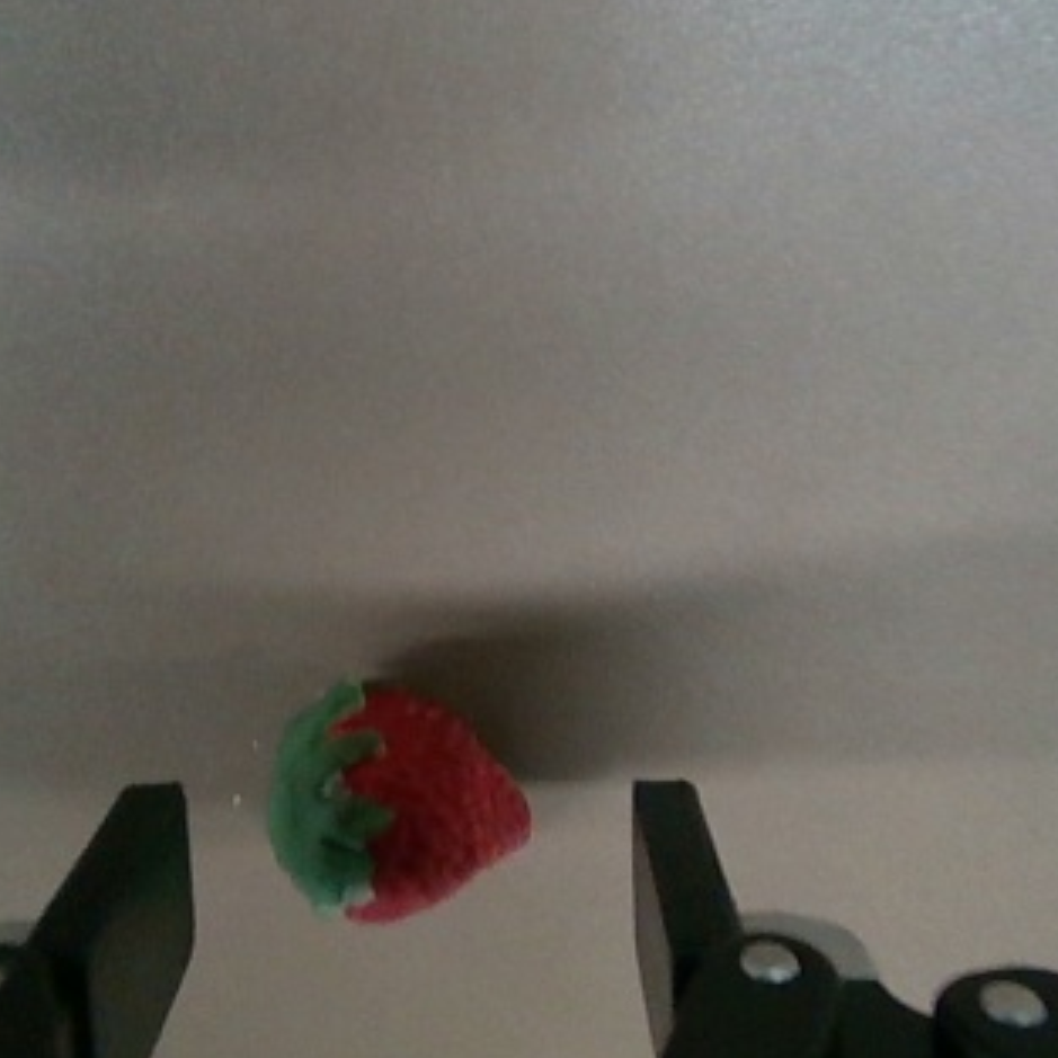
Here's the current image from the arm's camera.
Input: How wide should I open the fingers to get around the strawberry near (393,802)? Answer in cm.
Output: About 2.9 cm.
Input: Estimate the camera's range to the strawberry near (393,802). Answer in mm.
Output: About 164 mm.
